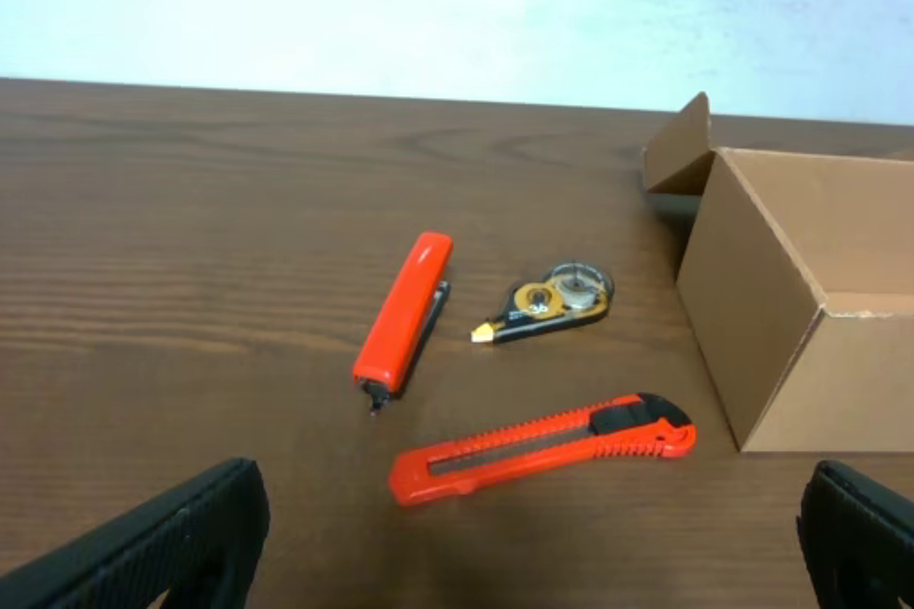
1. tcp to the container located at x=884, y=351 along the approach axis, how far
Roughly 13.1 cm.
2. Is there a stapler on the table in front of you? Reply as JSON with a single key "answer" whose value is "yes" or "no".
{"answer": "yes"}
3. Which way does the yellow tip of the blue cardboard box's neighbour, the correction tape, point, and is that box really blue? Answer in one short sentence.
The correction tape's yellow tip points left, and the cardboard box is brown, not blue.
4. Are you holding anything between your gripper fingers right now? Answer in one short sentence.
No, there is nothing held between my gripper fingers.
